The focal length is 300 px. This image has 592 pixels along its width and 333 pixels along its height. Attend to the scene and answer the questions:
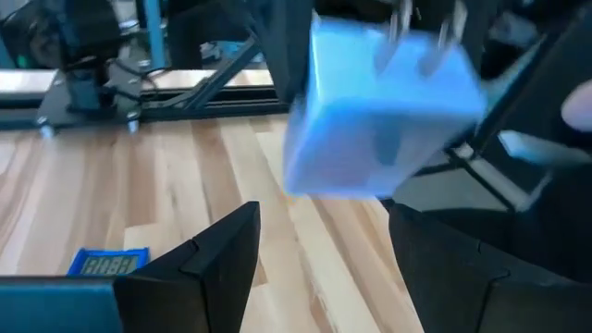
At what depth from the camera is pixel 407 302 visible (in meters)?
0.309

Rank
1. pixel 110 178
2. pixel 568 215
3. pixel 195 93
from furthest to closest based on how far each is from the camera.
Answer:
1. pixel 568 215
2. pixel 195 93
3. pixel 110 178

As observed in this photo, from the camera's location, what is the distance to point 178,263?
0.063m

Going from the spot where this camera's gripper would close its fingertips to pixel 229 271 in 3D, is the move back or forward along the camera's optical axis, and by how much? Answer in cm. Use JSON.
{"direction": "back", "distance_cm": 3.6}

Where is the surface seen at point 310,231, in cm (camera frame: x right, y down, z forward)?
(1.5, 7.4, 35.8)

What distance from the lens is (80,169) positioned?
367 millimetres

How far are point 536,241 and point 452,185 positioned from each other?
173.1 centimetres

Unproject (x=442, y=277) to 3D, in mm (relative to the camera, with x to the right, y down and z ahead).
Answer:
(36, 27, 74)

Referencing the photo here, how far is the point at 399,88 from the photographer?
7.3 centimetres

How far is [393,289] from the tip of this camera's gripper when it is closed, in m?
0.254

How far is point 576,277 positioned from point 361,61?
0.681 m

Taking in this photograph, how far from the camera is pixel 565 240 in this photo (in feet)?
1.850

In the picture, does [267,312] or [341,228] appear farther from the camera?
[341,228]

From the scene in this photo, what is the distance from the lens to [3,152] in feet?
1.204

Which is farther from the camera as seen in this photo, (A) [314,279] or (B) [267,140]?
(B) [267,140]

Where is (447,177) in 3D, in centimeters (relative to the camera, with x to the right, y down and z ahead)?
(114.1, 5.9, 227.7)

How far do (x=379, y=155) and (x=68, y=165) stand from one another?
0.420 m

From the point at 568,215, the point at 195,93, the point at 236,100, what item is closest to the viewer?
the point at 195,93

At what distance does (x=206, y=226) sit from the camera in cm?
33.9

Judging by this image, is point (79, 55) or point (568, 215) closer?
point (79, 55)

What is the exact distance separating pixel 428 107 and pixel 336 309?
26.6cm

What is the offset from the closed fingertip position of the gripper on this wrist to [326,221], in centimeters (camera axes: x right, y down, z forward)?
(2.5, 4.6, 26.4)

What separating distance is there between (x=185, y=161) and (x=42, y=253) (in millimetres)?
181

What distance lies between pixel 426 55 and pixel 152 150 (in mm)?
412

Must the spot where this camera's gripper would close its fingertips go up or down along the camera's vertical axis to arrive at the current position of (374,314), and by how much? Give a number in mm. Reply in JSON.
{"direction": "down", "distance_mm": 124}

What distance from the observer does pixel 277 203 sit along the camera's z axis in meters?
0.382

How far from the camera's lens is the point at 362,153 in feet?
0.281
